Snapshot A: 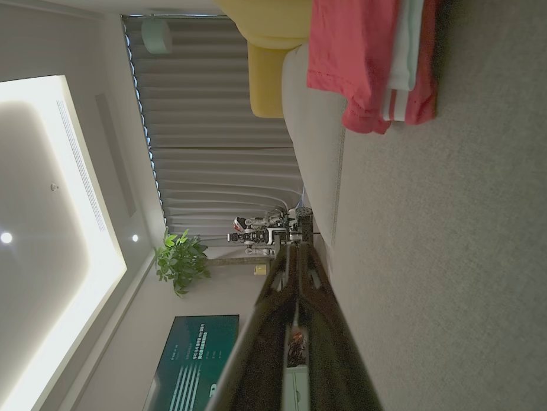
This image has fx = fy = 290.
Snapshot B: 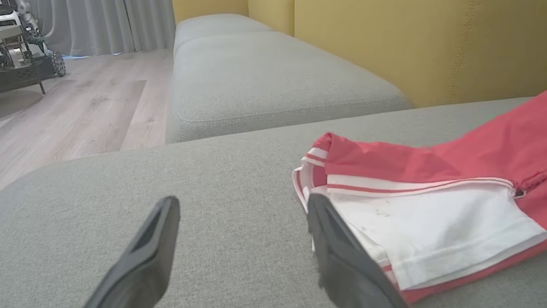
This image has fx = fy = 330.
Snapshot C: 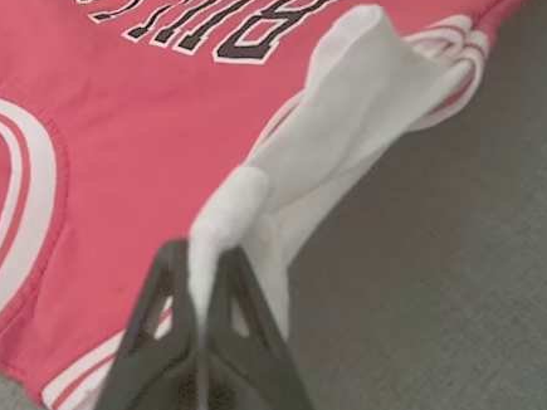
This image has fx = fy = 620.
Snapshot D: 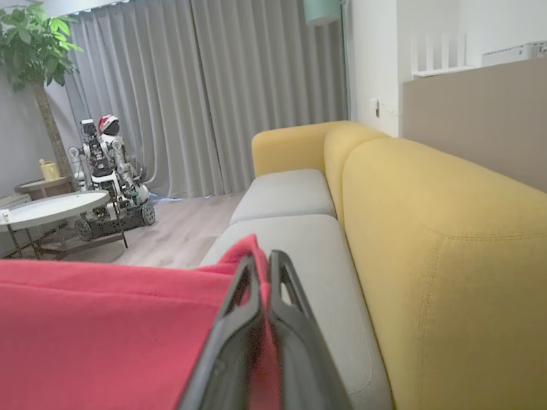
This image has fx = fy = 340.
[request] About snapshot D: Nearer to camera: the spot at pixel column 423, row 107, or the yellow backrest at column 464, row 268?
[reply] The yellow backrest at column 464, row 268 is closer.
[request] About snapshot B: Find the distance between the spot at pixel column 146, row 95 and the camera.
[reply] That's 198 cm.
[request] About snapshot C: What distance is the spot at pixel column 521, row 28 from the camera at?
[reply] Depth: 28 cm.
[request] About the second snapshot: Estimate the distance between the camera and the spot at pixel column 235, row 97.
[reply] It's 72 cm away.
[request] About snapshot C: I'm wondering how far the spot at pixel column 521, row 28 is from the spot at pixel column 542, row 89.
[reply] That's roughly 4 cm.
